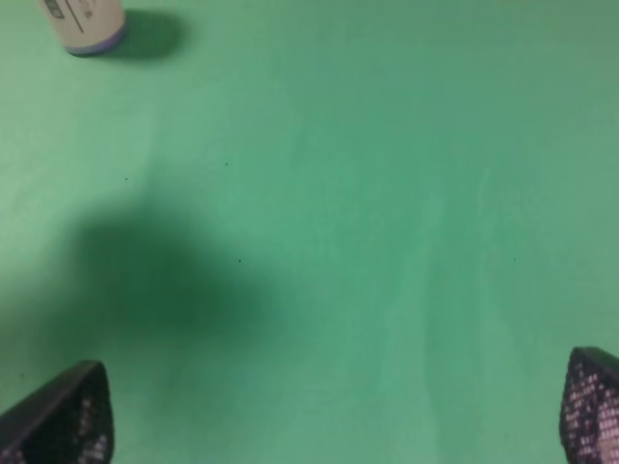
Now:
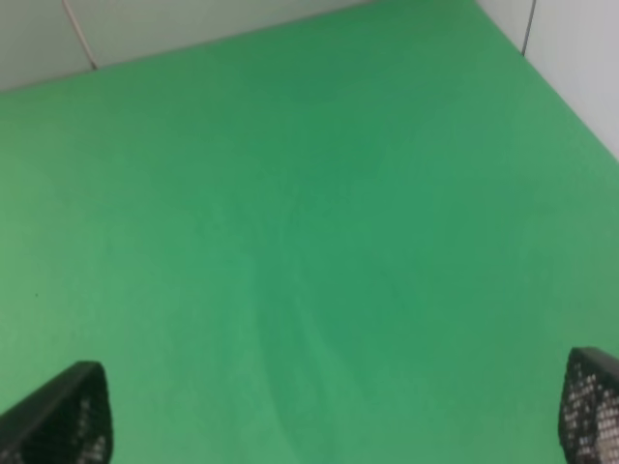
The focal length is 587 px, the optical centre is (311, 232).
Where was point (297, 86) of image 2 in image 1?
[553, 16]
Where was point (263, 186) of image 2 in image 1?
[480, 122]
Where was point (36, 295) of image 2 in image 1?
[229, 166]
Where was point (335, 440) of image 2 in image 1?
[479, 418]
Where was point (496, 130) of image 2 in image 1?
out of view
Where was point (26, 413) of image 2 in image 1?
on the gripper
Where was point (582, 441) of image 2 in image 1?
on the gripper
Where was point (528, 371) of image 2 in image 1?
out of view
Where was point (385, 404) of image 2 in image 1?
[545, 404]
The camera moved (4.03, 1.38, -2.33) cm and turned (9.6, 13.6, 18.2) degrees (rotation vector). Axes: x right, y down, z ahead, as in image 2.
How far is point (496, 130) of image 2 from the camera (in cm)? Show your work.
Same point in image 1: out of view, so can't triangulate
Depth by eye ≈ 52.7 cm
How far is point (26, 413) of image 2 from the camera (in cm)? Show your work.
Same point in image 1: it moves with the camera, so can't triangulate
Depth by eye ≈ 8.9 cm
